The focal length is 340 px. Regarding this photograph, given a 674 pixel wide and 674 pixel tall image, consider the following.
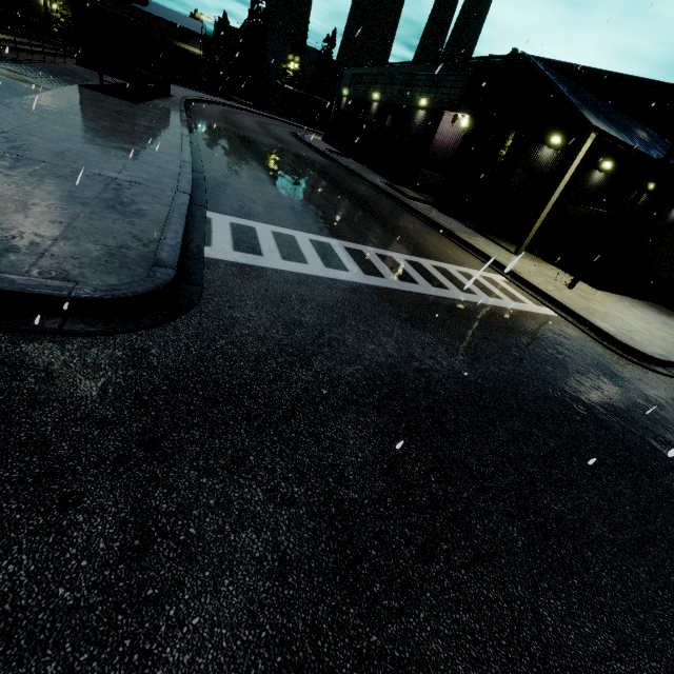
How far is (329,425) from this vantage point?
389cm

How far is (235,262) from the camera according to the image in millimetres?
6672

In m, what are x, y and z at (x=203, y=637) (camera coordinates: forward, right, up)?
(2.12, -0.84, -1.89)

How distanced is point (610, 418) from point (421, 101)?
25691 mm

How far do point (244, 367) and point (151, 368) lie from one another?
1041 millimetres

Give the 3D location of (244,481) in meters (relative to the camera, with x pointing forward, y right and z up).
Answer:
(3.03, -0.83, -1.30)

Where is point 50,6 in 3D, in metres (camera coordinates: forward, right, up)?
(50.50, -43.00, 49.47)

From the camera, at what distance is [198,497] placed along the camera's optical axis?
2799 millimetres

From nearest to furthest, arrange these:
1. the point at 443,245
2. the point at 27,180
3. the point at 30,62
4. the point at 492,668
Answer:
the point at 492,668
the point at 27,180
the point at 443,245
the point at 30,62

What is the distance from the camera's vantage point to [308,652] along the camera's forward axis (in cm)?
221

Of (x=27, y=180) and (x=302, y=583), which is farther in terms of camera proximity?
(x=27, y=180)

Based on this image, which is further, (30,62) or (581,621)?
(30,62)

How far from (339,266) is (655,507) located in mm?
6905

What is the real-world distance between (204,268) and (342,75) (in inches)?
1741

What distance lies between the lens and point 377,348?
5.66 metres

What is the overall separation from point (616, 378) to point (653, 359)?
2636 millimetres

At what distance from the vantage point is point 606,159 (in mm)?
21281

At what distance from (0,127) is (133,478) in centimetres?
1048

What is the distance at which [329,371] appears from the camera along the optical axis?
15.5 ft

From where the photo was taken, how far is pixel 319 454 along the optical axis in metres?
3.53

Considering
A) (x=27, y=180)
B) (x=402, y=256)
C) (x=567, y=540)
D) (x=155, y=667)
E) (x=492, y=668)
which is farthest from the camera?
(x=402, y=256)

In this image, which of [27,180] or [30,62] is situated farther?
[30,62]

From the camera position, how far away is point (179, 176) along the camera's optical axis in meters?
9.40
